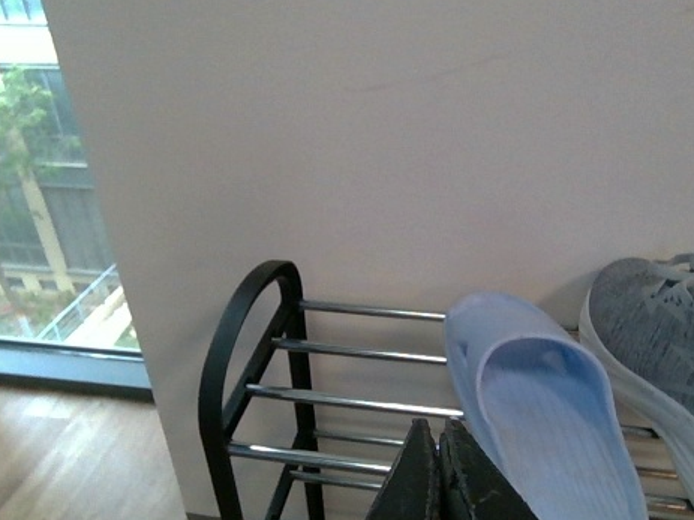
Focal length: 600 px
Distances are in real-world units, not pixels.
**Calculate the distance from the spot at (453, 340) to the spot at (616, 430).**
roughly 0.127 m

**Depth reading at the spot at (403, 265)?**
roughly 0.533 m

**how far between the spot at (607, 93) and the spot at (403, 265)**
roughly 0.214 m

